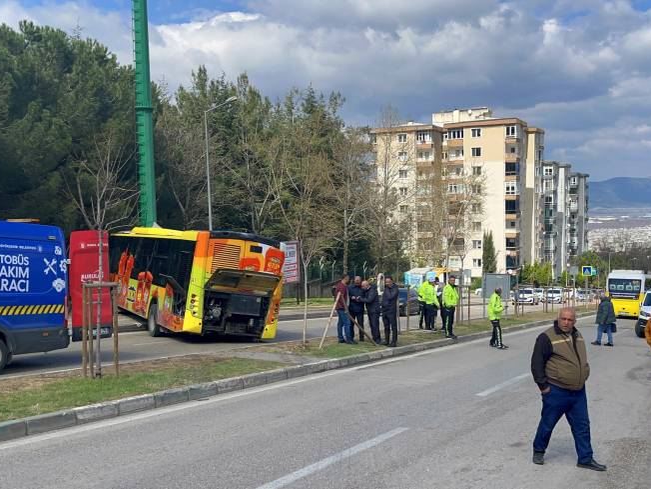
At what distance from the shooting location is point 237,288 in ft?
60.9

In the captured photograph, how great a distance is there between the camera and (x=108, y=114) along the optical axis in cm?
3403

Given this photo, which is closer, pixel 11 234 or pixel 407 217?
pixel 11 234

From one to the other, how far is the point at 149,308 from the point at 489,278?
1878 centimetres

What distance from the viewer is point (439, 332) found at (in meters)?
23.5

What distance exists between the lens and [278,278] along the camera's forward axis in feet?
62.2

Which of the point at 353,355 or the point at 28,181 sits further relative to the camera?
the point at 28,181

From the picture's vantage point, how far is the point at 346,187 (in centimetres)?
4712

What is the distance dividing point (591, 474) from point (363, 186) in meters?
42.1

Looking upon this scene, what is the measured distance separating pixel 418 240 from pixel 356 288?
35.8 metres

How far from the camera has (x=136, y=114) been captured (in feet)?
105

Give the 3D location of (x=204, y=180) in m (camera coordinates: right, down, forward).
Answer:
(-7.16, -3.77, 41.77)

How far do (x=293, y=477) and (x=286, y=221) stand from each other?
4103 cm

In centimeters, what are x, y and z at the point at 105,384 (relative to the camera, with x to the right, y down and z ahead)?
(-336, 213, 1078)

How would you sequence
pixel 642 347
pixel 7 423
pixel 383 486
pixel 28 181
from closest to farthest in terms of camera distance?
pixel 383 486 < pixel 7 423 < pixel 642 347 < pixel 28 181

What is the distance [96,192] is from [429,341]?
17.2 meters

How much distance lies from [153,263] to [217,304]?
282cm

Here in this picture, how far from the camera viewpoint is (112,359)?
15072 millimetres

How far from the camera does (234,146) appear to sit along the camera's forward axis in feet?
156

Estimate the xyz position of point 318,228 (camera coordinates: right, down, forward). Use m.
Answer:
(-0.50, -1.06, 46.84)

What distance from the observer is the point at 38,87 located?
3120 cm

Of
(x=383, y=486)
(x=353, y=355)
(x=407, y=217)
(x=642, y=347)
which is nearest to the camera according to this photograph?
(x=383, y=486)

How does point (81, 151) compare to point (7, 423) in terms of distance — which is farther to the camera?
point (81, 151)
